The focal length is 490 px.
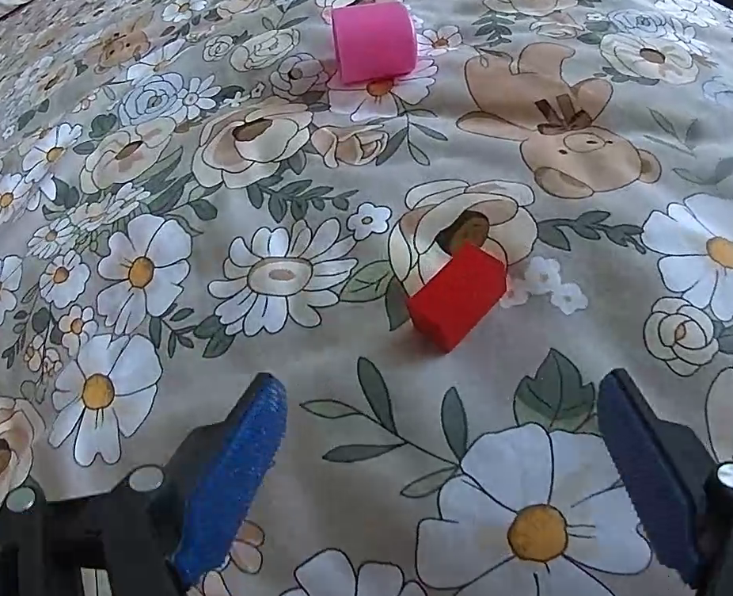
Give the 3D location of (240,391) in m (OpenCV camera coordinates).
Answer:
(-0.057, 0.042, 0.210)

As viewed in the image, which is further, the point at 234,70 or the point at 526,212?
the point at 234,70

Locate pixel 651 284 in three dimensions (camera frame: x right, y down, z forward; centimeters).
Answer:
(12.2, -0.4, 18.3)

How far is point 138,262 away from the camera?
270 millimetres

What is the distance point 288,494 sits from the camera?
0.181m

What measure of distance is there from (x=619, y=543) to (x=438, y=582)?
0.208 ft

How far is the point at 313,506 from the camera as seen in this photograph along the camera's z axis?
17.6 centimetres

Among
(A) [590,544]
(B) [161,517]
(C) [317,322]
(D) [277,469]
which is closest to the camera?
(B) [161,517]

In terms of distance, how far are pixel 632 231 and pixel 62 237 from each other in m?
0.357

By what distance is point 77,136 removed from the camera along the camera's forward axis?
370 millimetres

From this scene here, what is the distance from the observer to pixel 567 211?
21.5 centimetres

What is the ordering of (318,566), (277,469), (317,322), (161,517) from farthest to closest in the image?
1. (317,322)
2. (277,469)
3. (318,566)
4. (161,517)

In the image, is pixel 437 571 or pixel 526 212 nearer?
pixel 437 571

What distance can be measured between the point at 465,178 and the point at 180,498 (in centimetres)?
21.5

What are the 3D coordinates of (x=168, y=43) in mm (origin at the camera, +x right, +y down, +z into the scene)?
(-228, -266, 446)

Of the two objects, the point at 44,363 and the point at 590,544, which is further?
the point at 44,363

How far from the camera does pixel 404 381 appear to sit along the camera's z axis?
19.3 cm

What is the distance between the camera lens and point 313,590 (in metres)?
0.161

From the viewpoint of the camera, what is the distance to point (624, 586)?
0.125 metres

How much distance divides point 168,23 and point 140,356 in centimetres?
45.4

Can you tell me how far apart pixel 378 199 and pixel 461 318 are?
0.092 m

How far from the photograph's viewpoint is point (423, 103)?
30.2cm

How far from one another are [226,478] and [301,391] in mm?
110
